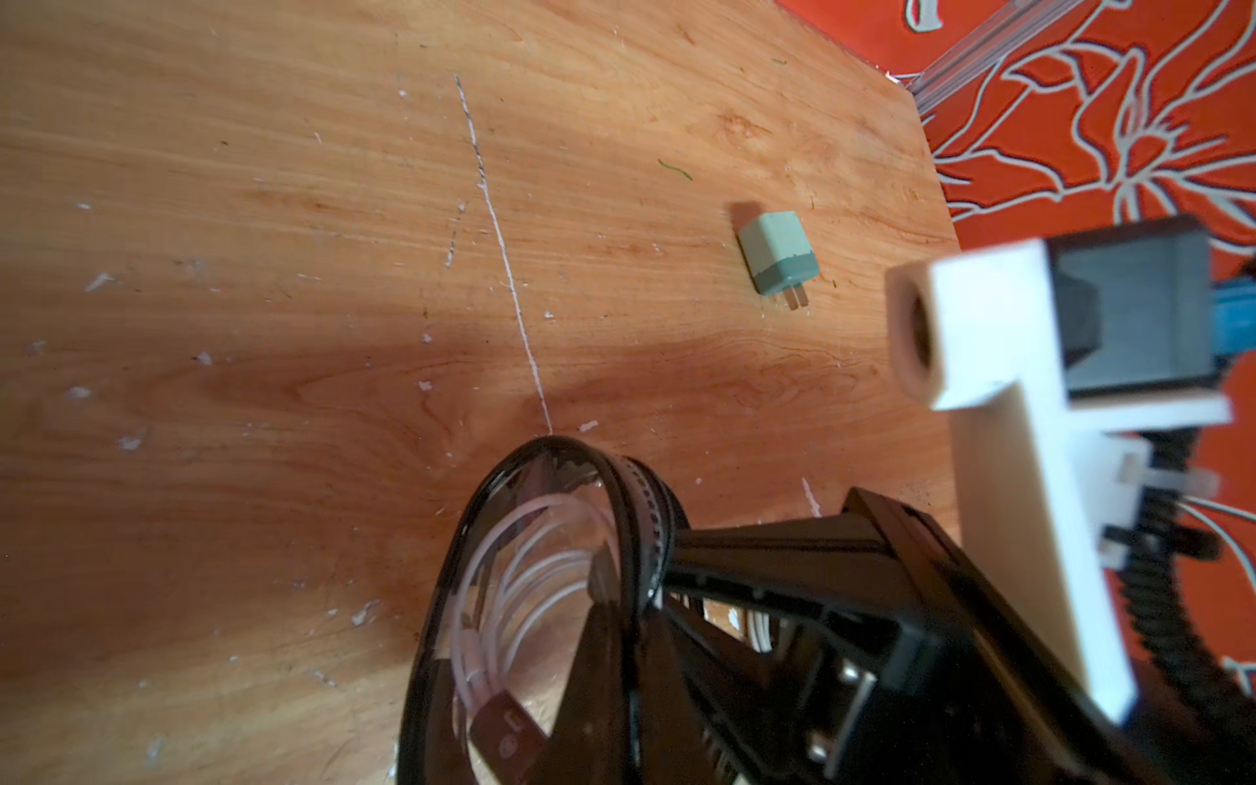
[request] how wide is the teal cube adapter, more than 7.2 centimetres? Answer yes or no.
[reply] No
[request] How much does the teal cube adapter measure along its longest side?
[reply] 6.3 centimetres
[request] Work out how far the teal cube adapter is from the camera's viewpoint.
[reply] 27.8 centimetres
